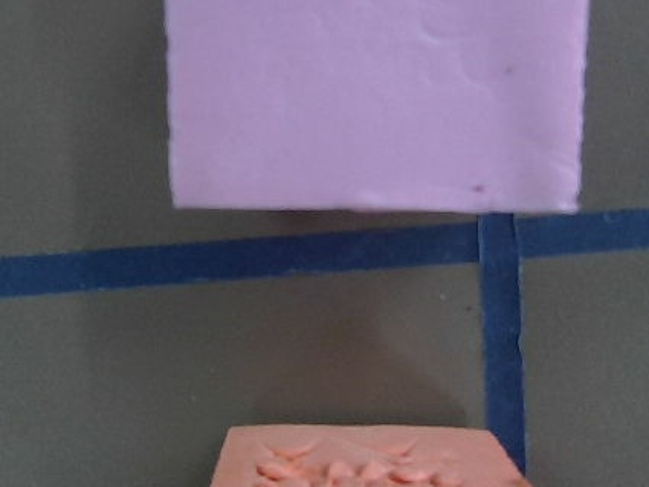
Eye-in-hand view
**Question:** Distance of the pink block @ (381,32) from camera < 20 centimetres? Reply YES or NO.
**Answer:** YES

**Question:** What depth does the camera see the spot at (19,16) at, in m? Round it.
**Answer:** 0.16

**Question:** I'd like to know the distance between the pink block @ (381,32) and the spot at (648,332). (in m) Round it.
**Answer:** 0.11

